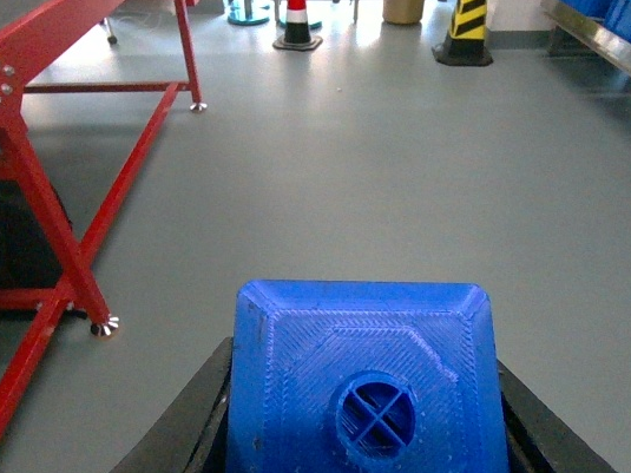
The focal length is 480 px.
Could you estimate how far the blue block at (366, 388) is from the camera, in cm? roughly 6.8 centimetres
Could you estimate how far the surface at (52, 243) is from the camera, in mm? roughly 1116 millimetres
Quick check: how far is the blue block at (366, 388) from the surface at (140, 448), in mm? roughly 31 millimetres
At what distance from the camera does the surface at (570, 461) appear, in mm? roughly 63 millimetres
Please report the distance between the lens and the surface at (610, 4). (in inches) roughly 90.4 inches
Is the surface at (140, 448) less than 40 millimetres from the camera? no
